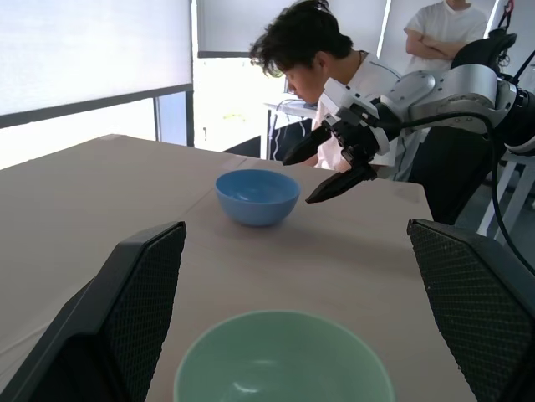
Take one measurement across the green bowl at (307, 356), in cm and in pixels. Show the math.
True size: about 13.6 cm
Edges: (185, 356), (376, 356)
Size in the image = 376 - 185 = 191 px
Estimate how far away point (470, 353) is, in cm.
7.3
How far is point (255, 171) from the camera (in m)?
0.56
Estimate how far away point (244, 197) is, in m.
0.56
